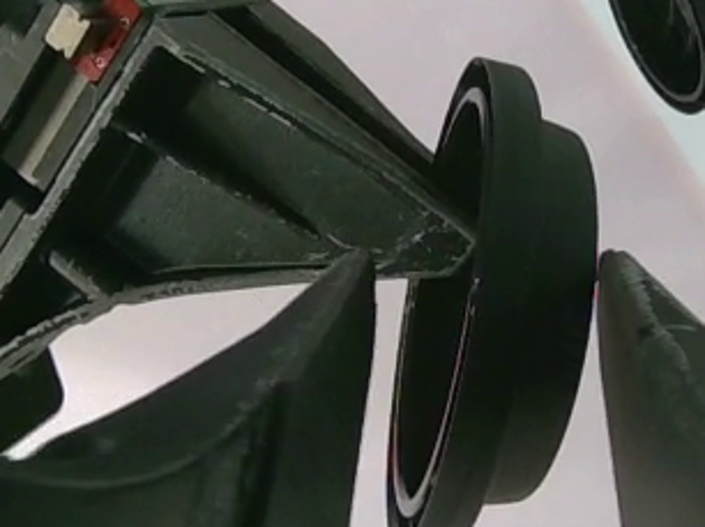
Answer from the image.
In camera coordinates, the spot at pixel (x=701, y=298) has a depth of 637 mm.
Between the spot at pixel (x=127, y=415) and the spot at pixel (x=351, y=58), the one lying at greater depth is the spot at pixel (x=351, y=58).
Weighing the spot at pixel (x=293, y=383) against the spot at pixel (x=153, y=141) for camera distance, the nearer is the spot at pixel (x=293, y=383).
The z-distance from the camera to the spot at pixel (x=190, y=58) is 184 mm.
From where the picture was taken, the spot at pixel (x=206, y=390) is about 94 mm away.
Straight-line distance, the spot at pixel (x=190, y=58) to the spot at pixel (x=206, y=390): 107 mm.
